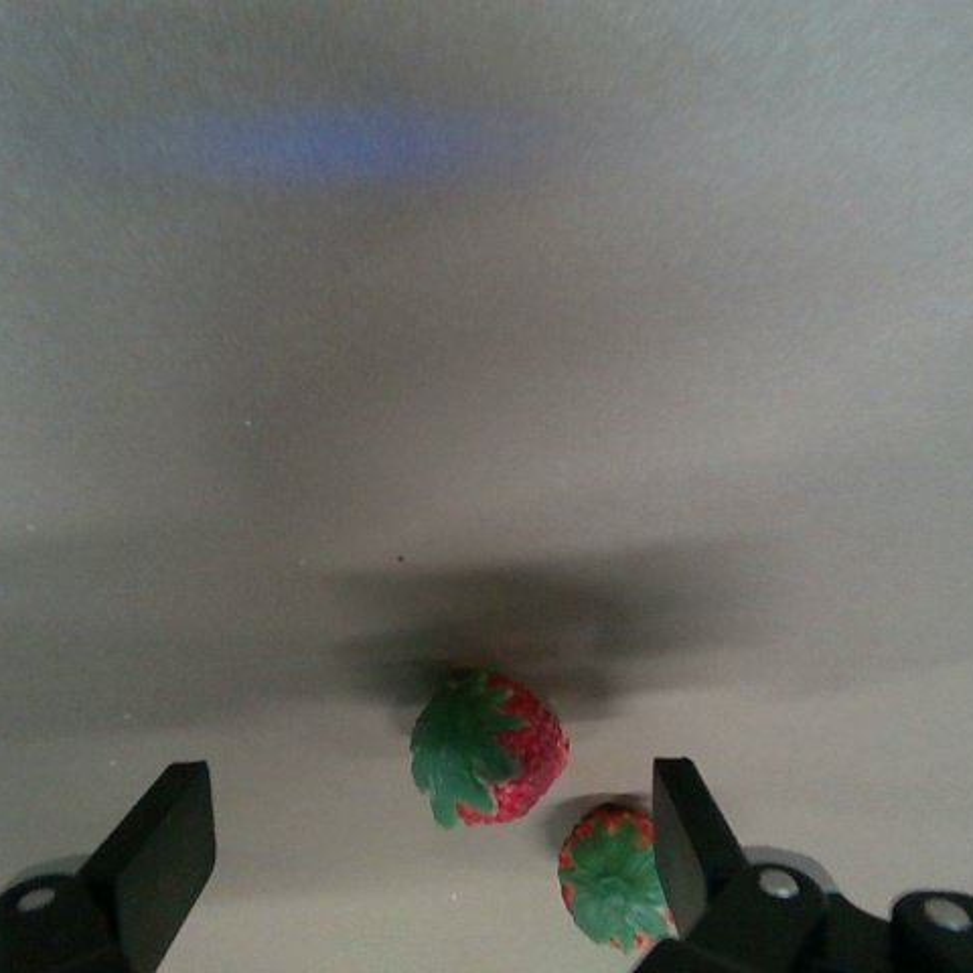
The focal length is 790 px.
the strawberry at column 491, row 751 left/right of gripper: right
